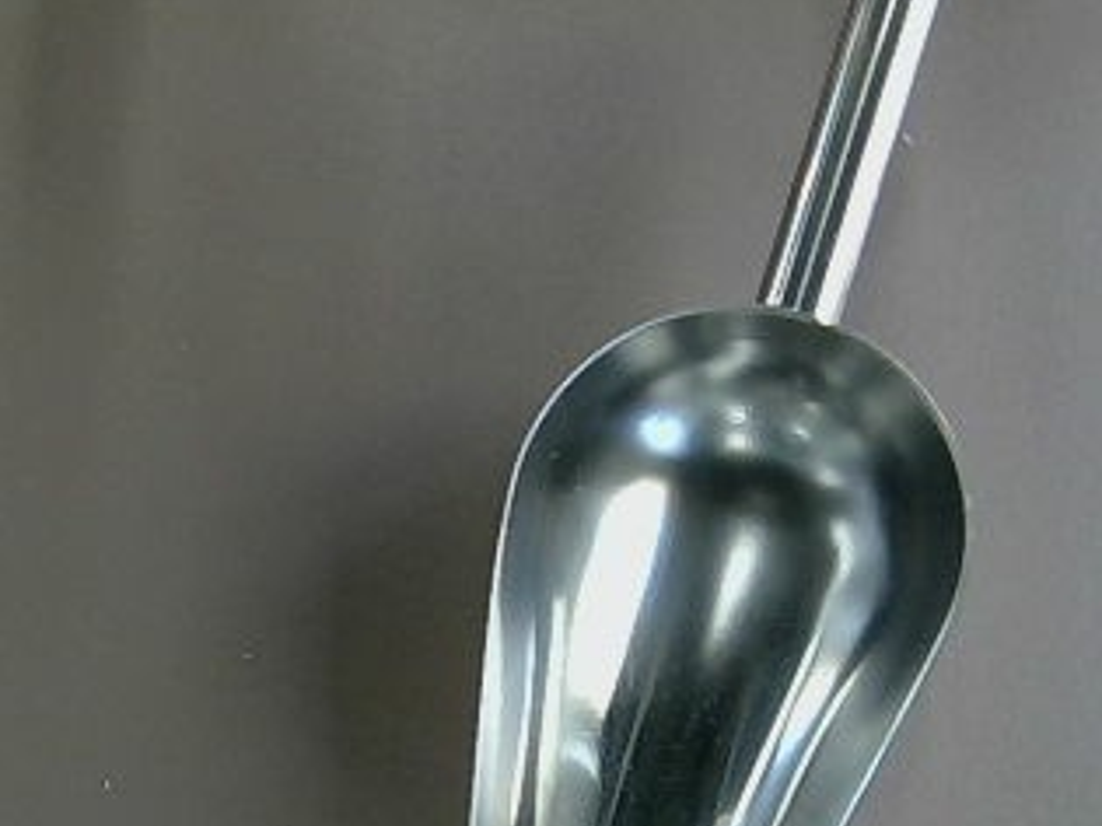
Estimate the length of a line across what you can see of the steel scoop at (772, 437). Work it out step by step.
True size ≈ 8.4 cm
Edge pixels: (557, 394), (955, 474)
Size in the image = sqrt((955 - 557)^2 + (474 - 394)^2) = 406 px
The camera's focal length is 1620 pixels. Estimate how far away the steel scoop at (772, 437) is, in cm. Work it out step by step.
Depth = focal length * true size / size in the image = 1620 * 8.4 / 406 = 33.5 cm
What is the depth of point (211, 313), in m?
0.389
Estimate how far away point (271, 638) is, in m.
0.376
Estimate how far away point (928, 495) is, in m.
0.337
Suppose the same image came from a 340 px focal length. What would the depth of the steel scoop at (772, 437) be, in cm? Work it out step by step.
Depth = focal length * true size / size in the image = 340 * 8.4 / 406 = 7.0 cm
